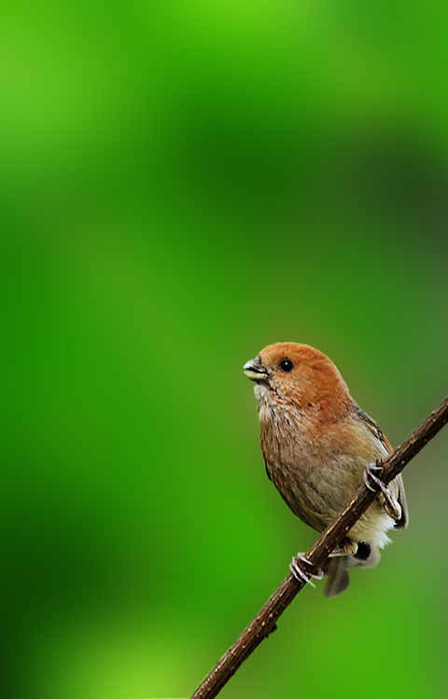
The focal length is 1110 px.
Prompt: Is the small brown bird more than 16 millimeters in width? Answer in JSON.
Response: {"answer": true}

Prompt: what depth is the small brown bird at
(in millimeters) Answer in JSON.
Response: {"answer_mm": 357}

